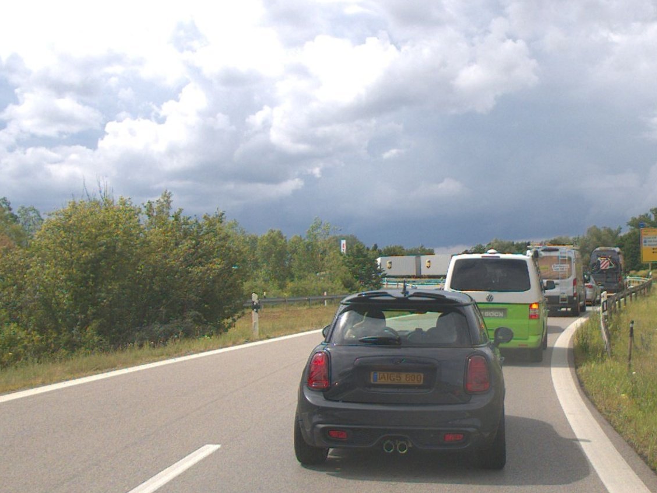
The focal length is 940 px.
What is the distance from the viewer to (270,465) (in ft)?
25.4

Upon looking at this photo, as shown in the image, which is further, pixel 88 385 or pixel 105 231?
pixel 105 231

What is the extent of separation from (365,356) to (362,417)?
0.45 metres

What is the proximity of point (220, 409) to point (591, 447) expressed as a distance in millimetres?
4601

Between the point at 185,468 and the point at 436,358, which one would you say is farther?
the point at 185,468

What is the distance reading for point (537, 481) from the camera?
699 cm

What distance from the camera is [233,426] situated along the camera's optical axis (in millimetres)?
9871

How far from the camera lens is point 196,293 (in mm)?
31284

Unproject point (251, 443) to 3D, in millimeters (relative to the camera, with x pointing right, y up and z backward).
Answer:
(-717, -1744, -8822)

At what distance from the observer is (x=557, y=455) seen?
8.09 metres

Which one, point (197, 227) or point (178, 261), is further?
point (197, 227)

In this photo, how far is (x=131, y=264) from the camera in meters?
30.3

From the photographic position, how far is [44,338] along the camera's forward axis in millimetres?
29054

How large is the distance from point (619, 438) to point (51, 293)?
21352mm

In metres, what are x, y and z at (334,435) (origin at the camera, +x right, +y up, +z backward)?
(0.05, -1.40, -7.32)

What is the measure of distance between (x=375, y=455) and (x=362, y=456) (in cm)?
11

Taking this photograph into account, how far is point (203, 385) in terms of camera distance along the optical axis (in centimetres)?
1364

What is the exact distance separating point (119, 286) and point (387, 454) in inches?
795

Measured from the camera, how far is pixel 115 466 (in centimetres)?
781

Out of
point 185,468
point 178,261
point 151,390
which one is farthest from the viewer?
point 178,261

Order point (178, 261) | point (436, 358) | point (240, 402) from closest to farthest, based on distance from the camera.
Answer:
point (436, 358) → point (240, 402) → point (178, 261)

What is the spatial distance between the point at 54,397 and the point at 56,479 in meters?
5.19

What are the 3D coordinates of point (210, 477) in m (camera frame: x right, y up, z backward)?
(-0.91, -1.70, -7.34)
